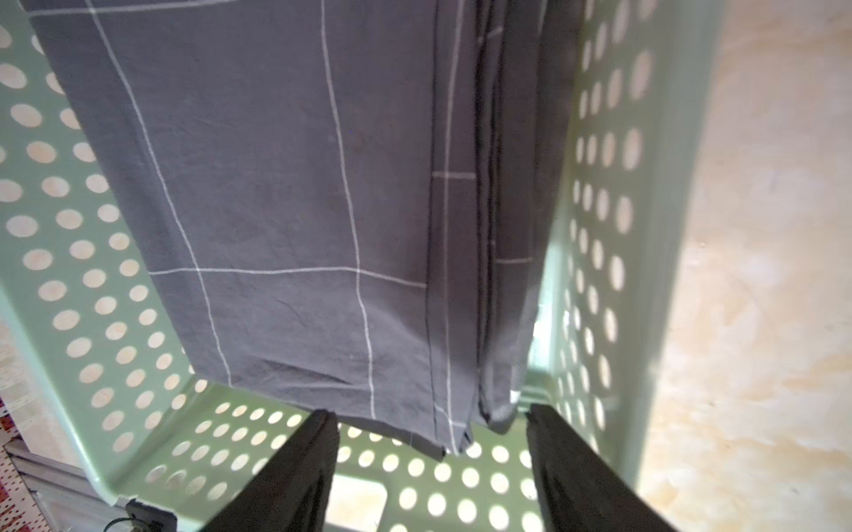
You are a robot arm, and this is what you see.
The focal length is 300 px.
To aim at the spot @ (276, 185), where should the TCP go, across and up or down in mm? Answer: 64 mm to the left / 60 mm up
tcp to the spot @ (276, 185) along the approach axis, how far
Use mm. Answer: about 62 mm
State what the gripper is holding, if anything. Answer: The gripper isn't holding anything; its fingers are apart.
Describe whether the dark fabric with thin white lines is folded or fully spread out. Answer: folded
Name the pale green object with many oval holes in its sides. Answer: a plastic basket
